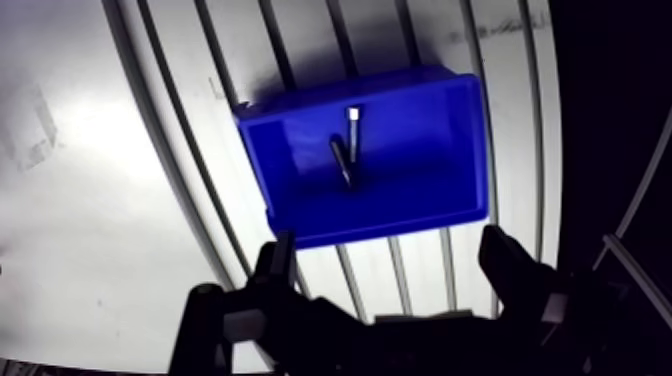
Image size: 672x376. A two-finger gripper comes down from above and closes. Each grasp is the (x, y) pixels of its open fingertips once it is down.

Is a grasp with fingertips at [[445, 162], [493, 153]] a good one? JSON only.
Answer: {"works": true}

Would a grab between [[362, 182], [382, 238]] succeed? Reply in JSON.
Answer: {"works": true}

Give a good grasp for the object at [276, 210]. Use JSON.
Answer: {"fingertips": [[365, 49], [389, 119]]}

